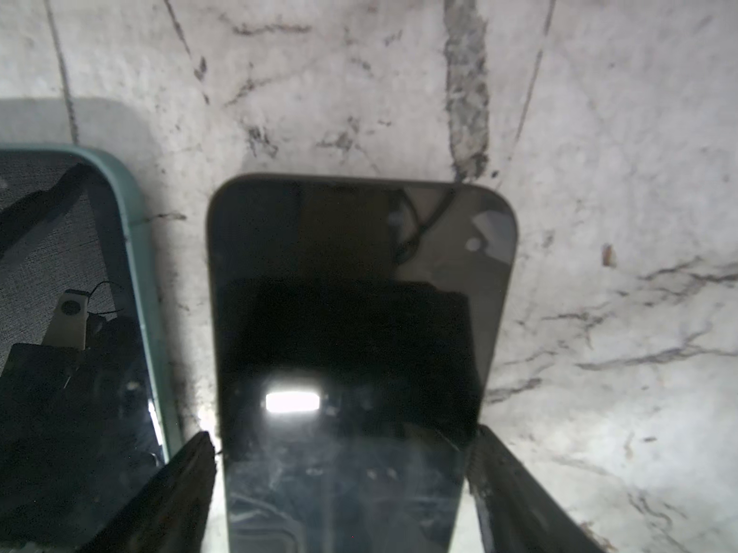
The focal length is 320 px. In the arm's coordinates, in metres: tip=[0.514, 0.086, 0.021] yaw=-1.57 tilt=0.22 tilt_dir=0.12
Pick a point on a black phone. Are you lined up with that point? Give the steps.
Black phone: at (360, 273)
Spot straight below the gripper: (326, 451)
Offset right in the image ~ 0.009 m
Offset up in the image ~ 0.053 m
Image right, in the arm's axes = (cos(yaw), sin(yaw)) = (cos(-1.57), sin(-1.57)) = (0.001, -1.000)
Image up, in the arm's axes = (-sin(yaw), cos(yaw)) = (1.000, 0.001)
Move = offset right * image right + offset up * image up = 0.009 * (0.001, -1.000) + 0.053 * (1.000, 0.001) = (0.053, -0.009) m
Goal = tip + move = (0.514, 0.086) + (0.053, -0.009) = (0.567, 0.077) m
Length of the move = sqrt(0.053**2 + (-0.009)**2) = 0.054 m
Lined up (within 0.02 m)? 0.054 >= 0.02, so no
